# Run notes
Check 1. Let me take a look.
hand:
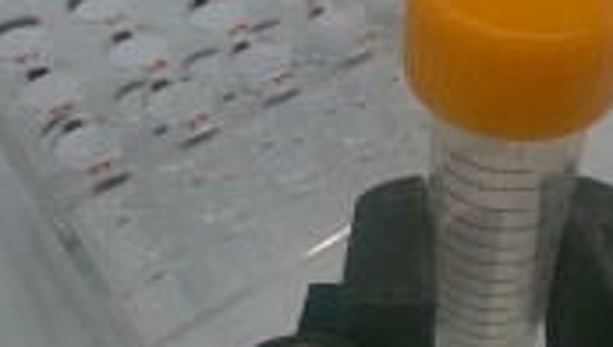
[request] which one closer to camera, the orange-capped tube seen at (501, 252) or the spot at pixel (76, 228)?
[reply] orange-capped tube seen at (501, 252)
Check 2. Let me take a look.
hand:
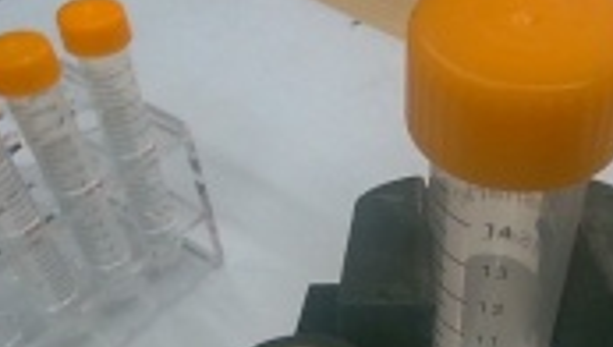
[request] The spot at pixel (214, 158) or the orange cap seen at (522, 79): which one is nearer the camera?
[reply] orange cap seen at (522, 79)
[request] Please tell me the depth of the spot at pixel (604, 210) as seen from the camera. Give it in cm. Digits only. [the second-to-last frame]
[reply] 8.3
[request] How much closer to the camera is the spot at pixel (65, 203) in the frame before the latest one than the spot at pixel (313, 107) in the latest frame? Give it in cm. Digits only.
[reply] 23.2
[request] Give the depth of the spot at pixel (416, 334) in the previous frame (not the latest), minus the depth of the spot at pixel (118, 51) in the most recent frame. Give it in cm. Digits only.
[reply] -19.6
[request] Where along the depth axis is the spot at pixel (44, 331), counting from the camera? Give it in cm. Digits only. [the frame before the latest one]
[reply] 24.4
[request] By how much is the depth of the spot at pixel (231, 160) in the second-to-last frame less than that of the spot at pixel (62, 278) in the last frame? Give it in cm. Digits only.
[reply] 7.9
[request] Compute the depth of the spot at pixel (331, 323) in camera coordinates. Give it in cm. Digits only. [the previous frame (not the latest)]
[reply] 7.9
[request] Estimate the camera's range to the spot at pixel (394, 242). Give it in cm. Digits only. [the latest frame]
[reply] 8.3
